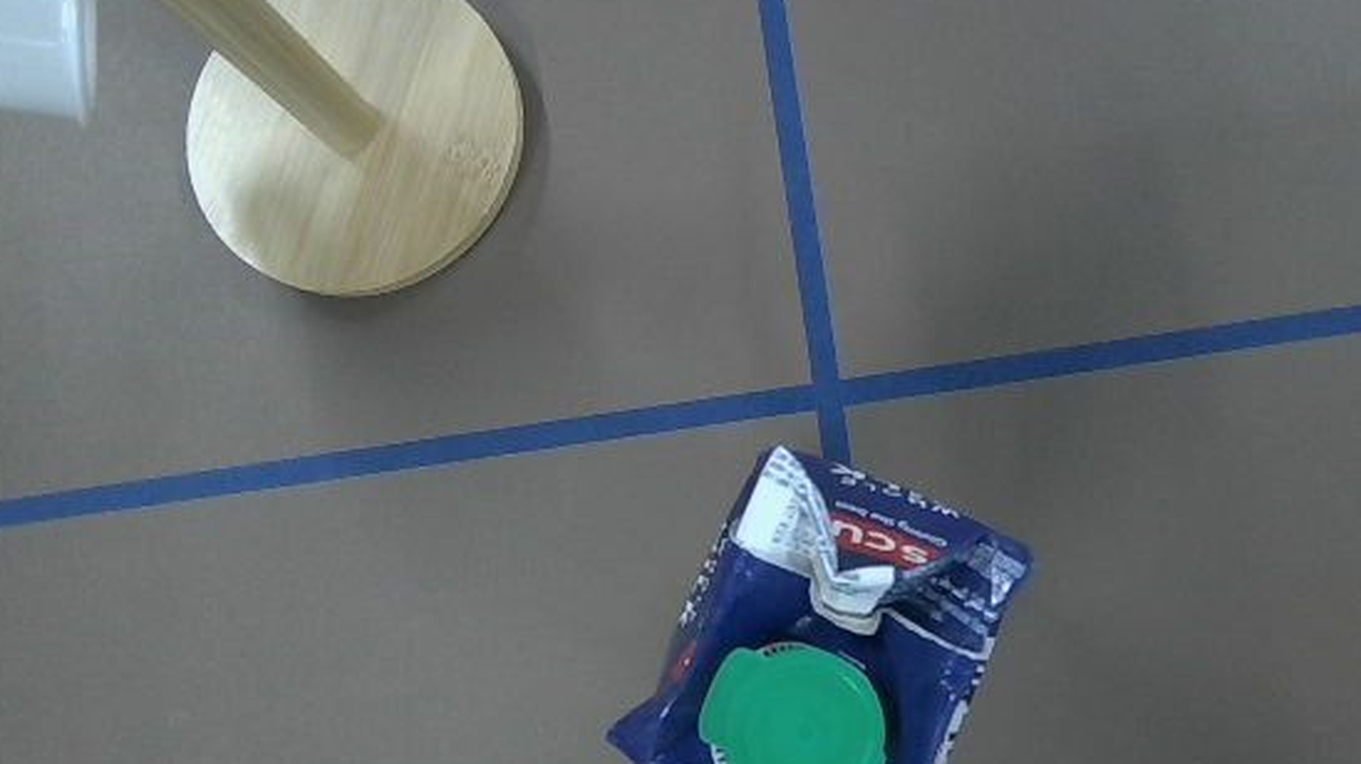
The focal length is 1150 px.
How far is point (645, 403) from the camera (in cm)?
42.6
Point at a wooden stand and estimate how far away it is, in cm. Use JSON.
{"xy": [355, 127], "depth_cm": 41.7}
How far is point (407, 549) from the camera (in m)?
0.425
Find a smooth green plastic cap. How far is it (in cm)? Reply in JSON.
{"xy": [794, 723], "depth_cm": 21.7}
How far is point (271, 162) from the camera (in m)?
0.432
